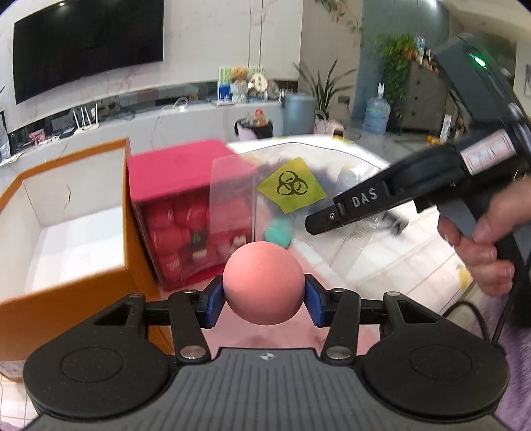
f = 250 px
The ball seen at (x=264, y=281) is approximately four centimetres in width.
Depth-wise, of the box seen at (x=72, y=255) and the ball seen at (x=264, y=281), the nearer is the ball.
